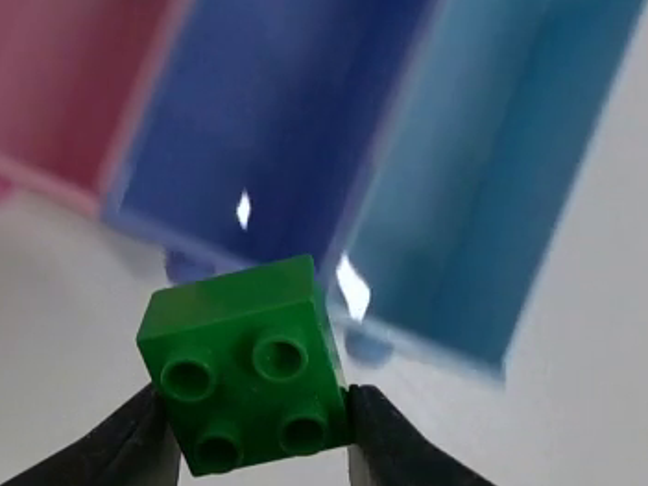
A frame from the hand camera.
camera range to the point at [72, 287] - 274 millimeters
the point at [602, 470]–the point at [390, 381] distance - 123 millimeters
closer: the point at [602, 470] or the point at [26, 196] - The point at [26, 196]
